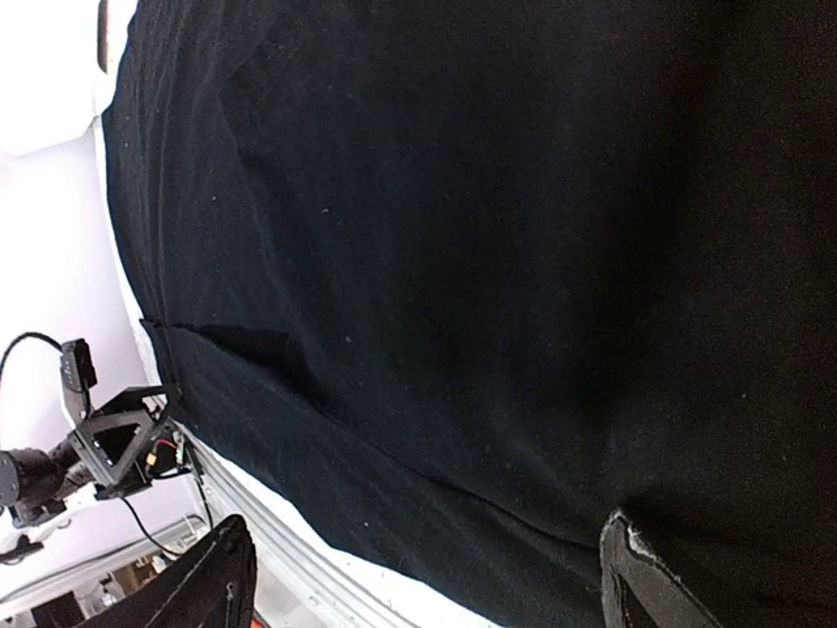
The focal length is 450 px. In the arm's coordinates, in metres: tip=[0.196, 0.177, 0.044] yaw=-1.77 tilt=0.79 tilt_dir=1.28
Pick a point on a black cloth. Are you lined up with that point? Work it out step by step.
Black cloth: pixel (480, 268)
Spot straight below the gripper: (510, 471)
Offset right in the image ≈ -0.013 m
Offset up in the image ≈ 0.054 m
Image right, in the arm's axes = (cos(yaw), sin(yaw)) = (cos(-1.77), sin(-1.77)) = (-0.198, -0.980)
Image up, in the arm's axes = (-sin(yaw), cos(yaw)) = (0.980, -0.198)
Move = offset right × image right + offset up × image up = -0.013 × (-0.198, -0.980) + 0.054 × (0.980, -0.198) = (0.055, 0.002) m
New position = tip + move = (0.196, 0.177) + (0.055, 0.002) = (0.251, 0.179) m
Length of the move = √(0.055² + 0.002²) = 0.055 m
Lined up (within 0.02 m)? 0.055 ≥ 0.02, so no
